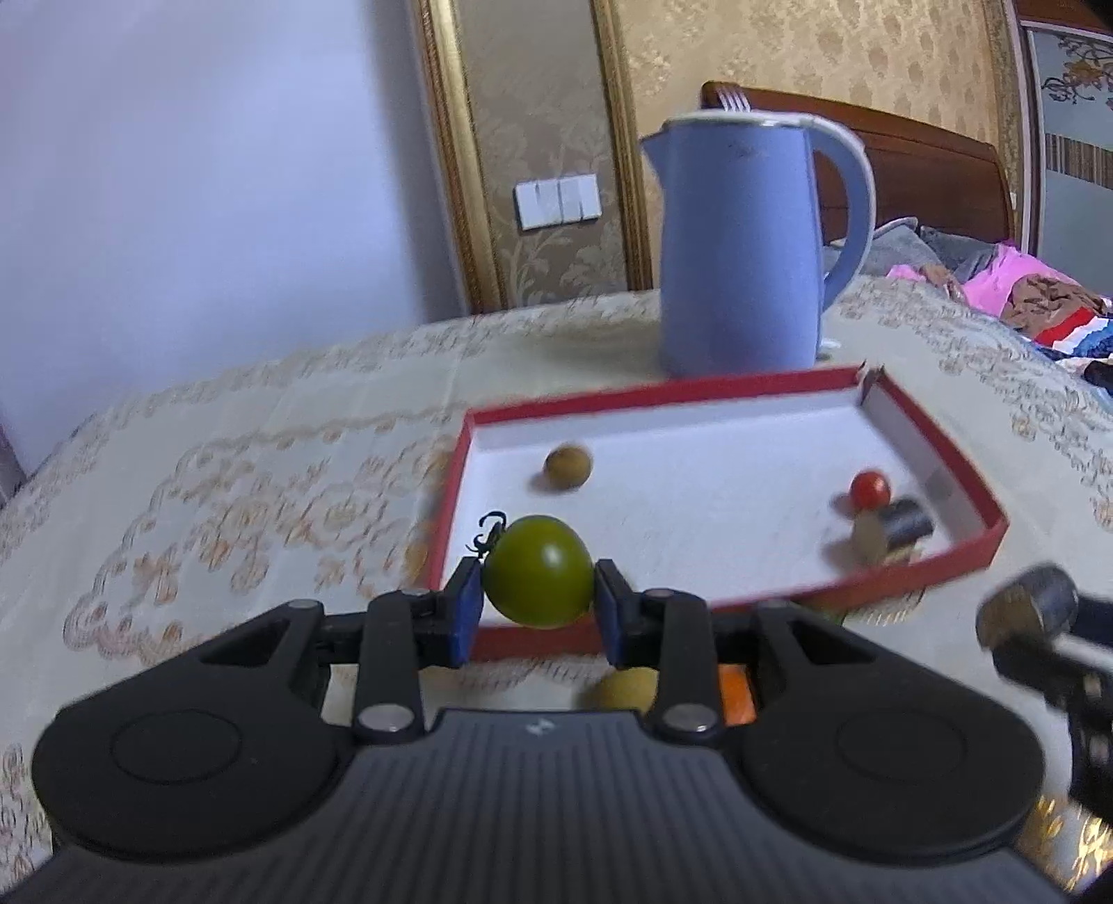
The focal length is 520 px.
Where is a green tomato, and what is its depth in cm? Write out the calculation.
Location: (540, 581)
Edges: (528, 627), (534, 514)
Apparent size = √((534 - 528)² + (627 - 514)²) = 113 px
Real size ≈ 3.1 cm
Distance = focal length × real size / apparent size = 520 × 3.1 / 113 = 14.3 cm
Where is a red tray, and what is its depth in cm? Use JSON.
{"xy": [926, 435], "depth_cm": 28.4}
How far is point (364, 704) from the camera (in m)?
0.064
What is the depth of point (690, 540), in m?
0.277
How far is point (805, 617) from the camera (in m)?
0.092
